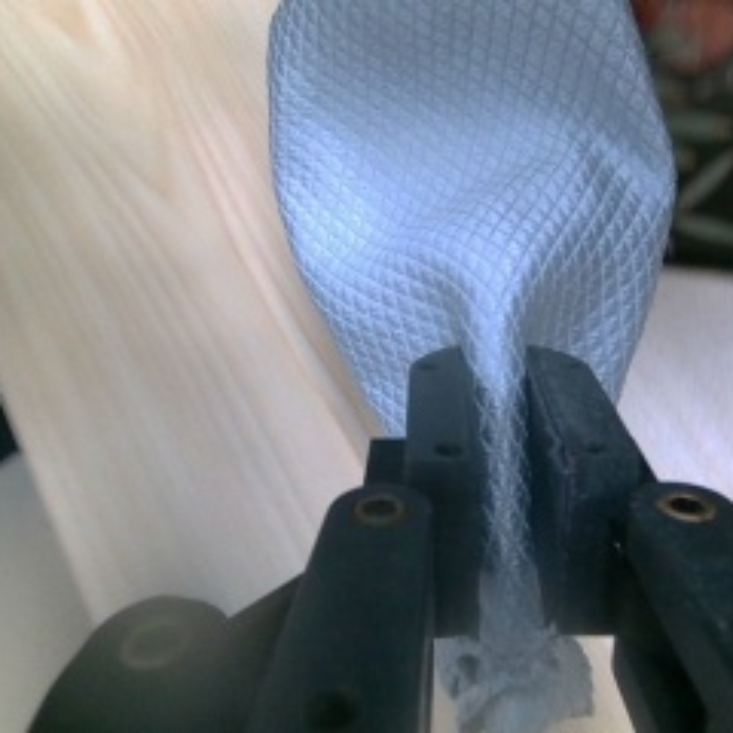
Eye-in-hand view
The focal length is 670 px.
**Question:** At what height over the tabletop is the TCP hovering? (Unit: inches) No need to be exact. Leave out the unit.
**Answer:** 2

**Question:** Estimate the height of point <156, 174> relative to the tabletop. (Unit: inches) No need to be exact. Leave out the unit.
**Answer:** 0

